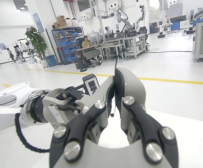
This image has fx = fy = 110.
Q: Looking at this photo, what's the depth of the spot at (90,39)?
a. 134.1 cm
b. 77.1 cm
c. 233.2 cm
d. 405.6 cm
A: d.
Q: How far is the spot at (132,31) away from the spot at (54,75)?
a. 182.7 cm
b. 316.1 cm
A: b.
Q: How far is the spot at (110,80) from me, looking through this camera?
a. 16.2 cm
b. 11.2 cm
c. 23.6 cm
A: b.
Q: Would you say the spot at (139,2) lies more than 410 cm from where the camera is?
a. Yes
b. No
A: a.
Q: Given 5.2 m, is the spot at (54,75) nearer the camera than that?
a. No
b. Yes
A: b.
